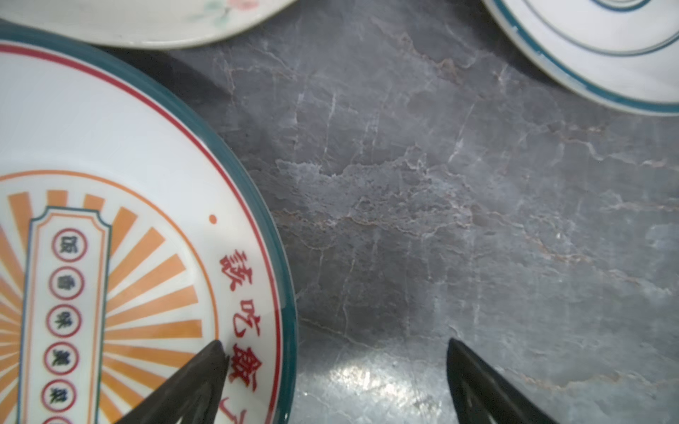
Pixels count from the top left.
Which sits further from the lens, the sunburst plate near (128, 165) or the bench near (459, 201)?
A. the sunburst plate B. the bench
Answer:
B
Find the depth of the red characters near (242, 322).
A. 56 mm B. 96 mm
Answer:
B
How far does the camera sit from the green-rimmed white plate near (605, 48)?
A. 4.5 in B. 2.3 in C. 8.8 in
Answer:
A
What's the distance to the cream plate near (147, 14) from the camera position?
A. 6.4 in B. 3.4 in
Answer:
B
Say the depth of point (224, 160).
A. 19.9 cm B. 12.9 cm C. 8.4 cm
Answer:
C
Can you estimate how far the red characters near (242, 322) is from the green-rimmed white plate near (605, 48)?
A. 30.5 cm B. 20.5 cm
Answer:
B
